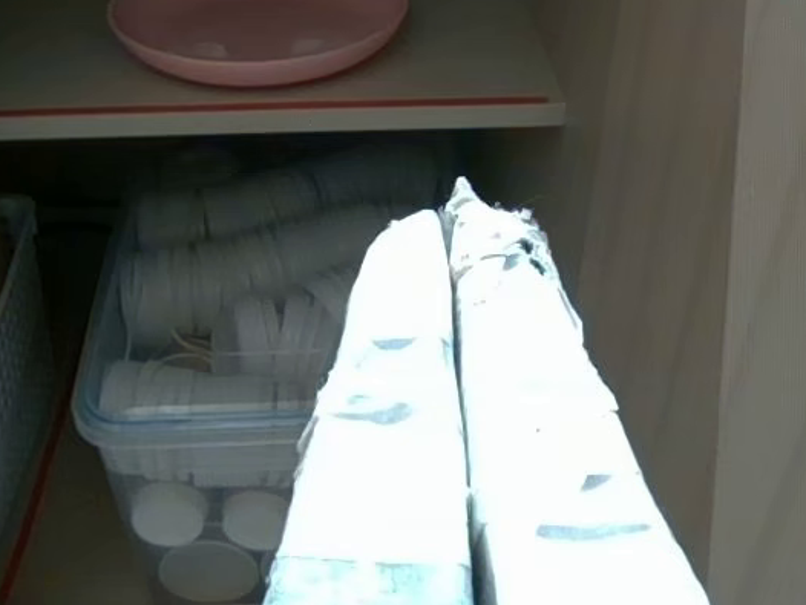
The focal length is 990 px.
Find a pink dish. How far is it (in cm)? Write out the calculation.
Position in the image: (236, 16)
Endpoints: (108, 17), (403, 17)
Span in pixels = 403 − 108 = 295 px
True span ≈ 19.5 cm
Distance = focal length × true span / span in pixels = 990 × 19.5 / 295 = 65.4 cm
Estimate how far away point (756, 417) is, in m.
0.375
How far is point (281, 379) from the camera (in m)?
0.737
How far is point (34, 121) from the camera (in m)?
0.603
